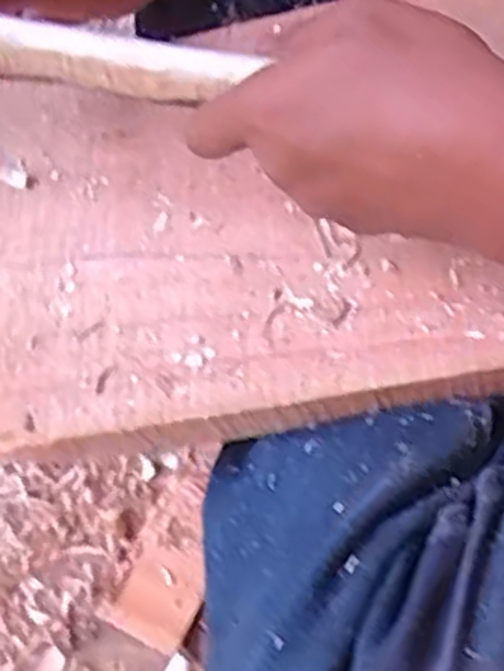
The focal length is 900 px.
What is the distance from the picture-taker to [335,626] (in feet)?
0.943

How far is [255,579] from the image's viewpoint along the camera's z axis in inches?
13.28

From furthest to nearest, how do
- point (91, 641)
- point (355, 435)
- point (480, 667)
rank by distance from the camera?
1. point (91, 641)
2. point (355, 435)
3. point (480, 667)

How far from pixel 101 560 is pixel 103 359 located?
0.179 m

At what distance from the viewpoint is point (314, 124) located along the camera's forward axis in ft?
0.934

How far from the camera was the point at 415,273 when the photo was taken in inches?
13.90

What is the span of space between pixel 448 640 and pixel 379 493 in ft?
0.191

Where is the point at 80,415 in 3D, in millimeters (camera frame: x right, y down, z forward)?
(-68, 31, 371)

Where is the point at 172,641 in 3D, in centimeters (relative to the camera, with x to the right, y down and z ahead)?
(-4.0, 15.7, 49.1)

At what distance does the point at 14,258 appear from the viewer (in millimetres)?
412

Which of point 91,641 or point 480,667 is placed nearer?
point 480,667

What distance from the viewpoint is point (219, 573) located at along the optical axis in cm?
35.8

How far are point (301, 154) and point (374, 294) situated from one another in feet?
0.263

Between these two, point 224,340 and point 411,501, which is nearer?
point 411,501

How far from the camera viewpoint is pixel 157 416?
362mm

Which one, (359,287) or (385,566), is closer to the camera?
(385,566)

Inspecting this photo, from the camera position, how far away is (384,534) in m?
0.305

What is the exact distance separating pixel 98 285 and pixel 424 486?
0.165 metres

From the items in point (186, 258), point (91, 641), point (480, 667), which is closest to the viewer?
point (480, 667)

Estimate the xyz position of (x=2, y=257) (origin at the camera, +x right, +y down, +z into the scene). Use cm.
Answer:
(-11.3, -3.6, 41.4)

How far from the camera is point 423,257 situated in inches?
13.95

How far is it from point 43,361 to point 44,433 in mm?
31

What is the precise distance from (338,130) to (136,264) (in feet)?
0.463
